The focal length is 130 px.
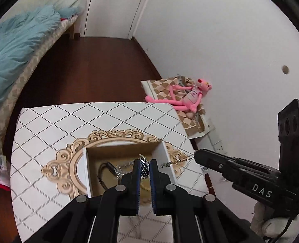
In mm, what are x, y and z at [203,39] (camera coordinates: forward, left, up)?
(752, -406, 617)

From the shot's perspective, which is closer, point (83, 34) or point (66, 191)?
point (66, 191)

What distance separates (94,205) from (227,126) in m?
0.817

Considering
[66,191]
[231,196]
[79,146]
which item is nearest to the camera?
[66,191]

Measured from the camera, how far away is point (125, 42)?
185.4 cm

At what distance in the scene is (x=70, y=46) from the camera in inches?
51.23

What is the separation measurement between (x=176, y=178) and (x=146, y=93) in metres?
0.659

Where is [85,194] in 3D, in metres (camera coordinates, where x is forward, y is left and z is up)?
(0.224, 0.142, -0.161)

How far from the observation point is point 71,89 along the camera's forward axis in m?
0.915

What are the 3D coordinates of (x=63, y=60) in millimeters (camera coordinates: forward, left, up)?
(1088, 960, 711)

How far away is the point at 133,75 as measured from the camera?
130.9 centimetres

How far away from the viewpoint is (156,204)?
2.66 inches

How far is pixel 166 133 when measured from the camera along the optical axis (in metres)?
0.408

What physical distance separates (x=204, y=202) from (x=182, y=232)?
0.028 m

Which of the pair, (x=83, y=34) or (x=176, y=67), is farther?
(x=83, y=34)

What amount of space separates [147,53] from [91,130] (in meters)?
1.571

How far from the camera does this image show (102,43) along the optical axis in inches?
63.03

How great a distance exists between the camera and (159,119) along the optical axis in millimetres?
434

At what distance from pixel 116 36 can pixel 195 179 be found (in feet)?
7.845

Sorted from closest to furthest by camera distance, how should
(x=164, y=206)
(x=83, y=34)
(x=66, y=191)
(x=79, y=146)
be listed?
1. (x=164, y=206)
2. (x=66, y=191)
3. (x=79, y=146)
4. (x=83, y=34)

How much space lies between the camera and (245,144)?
0.567 meters

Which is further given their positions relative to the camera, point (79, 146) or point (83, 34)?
point (83, 34)

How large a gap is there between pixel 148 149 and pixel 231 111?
62.3 centimetres
